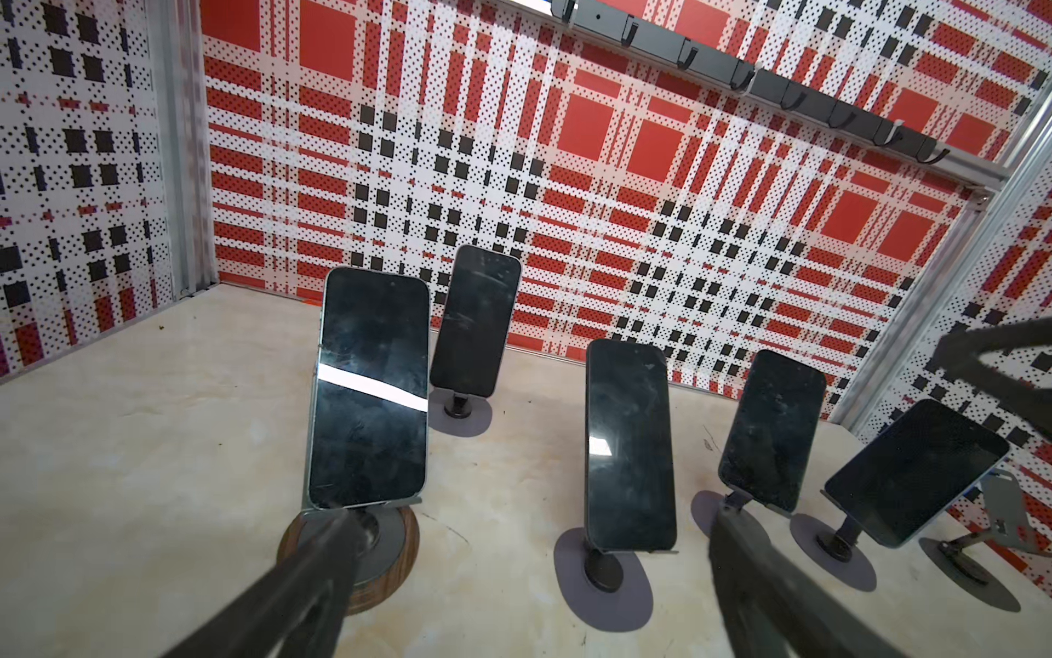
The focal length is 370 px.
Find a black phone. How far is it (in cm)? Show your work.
Location: (779, 405)
Endpoints: (753, 498), (797, 361)
Apparent span = sqrt((797 - 753)**2 + (498 - 361)**2) = 144 px
True span ~ 14.4 cm
Distance = focal length * true span / apparent span = 370 * 14.4 / 144 = 37.0 cm
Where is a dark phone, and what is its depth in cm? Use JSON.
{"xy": [929, 458], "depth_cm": 36.8}
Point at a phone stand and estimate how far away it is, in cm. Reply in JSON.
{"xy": [385, 558], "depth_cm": 26.3}
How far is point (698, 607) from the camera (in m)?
0.308
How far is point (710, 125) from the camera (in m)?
0.563
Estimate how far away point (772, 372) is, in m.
0.397
